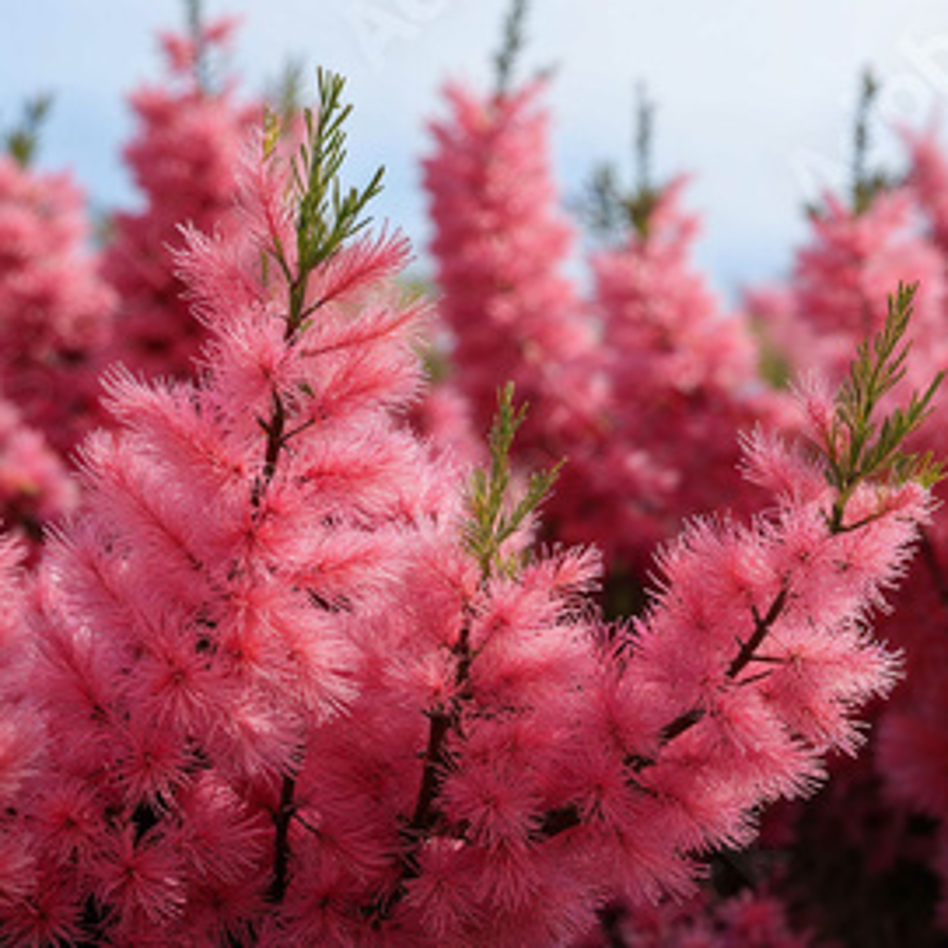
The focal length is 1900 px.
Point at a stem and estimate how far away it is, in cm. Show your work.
Position in the image: (432, 774)
Opposite edges: (390, 914), (467, 613)
Apparent span = √((467 - 390)² + (914 - 613)²) = 311 px
Real span ≈ 7.2 cm
Depth = focal length × real span / apparent span = 1900 × 7.2 / 311 = 44.0 cm
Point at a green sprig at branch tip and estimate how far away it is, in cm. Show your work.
Position in the image: (862, 425)
Opposite edges: (855, 526), (904, 285)
Apparent span = √((904 - 855)² + (526 - 285)²) = 246 px
Real span ≈ 5.4 cm
Depth = focal length × real span / apparent span = 1900 × 5.4 / 246 = 41.7 cm
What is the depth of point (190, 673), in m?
0.418
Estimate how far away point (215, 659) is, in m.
0.423
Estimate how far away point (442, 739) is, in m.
0.445
